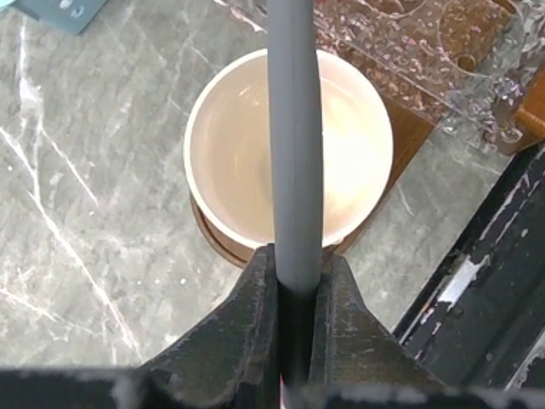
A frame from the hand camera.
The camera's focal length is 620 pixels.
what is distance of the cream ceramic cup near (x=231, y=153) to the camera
10.4 in
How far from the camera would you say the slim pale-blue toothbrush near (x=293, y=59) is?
4.0 in
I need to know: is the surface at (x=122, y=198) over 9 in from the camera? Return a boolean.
true
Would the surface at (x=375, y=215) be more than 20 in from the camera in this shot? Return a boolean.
false
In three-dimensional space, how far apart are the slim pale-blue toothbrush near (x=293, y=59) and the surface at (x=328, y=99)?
6.1 in
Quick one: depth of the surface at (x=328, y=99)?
10.0 in
